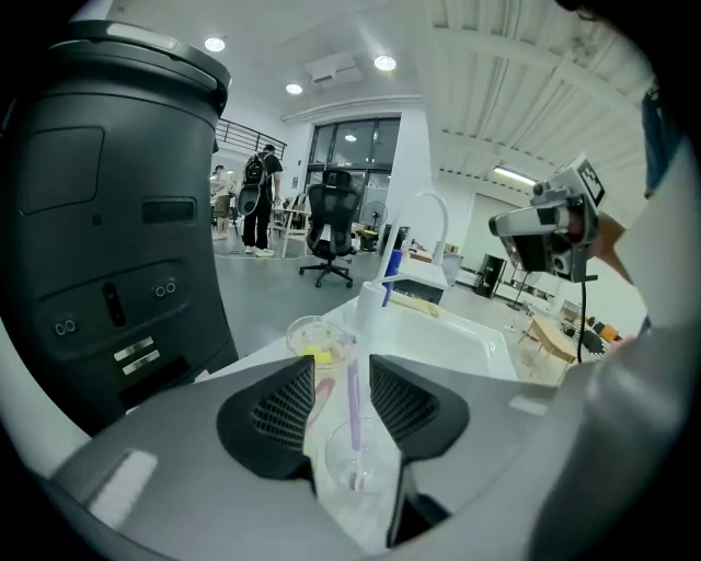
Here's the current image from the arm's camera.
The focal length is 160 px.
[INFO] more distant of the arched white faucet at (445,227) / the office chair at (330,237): The office chair.
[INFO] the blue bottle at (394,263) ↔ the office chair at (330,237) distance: 1.20 m.
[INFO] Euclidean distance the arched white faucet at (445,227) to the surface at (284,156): 7.39 m.
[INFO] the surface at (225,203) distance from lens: 2.87 m.
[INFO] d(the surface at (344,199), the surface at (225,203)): 3.09 m.
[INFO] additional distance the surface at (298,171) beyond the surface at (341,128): 0.88 m.
